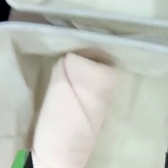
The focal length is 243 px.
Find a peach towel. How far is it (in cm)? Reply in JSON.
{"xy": [72, 131], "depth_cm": 26.8}
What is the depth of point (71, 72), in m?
0.269
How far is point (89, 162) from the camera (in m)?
0.341
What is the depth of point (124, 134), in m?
0.330
